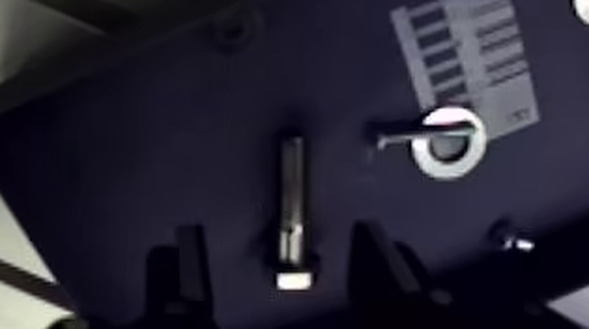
Does the tray located at (111, 159) sit beyond the 30 cm mark from the camera? Yes or no?
No
Could you estimate how far the spot at pixel (10, 187) is from the camera (cm)?
18.9 cm
Give the depth of the spot at pixel (272, 139) relative to the camera. In cm, please.
21.3 cm
The spot at pixel (111, 163) — depth (cm)?
21.1 cm
What is the depth value of the spot at pixel (466, 210) (cm)?
23.0 cm
Guess how far the spot at pixel (135, 32) is from the lens. In cm, please.
18.0 cm
Find the real distance, not the image one, between the spot at pixel (449, 264) and the tray located at (111, 159). In cm, please.
11.7 cm
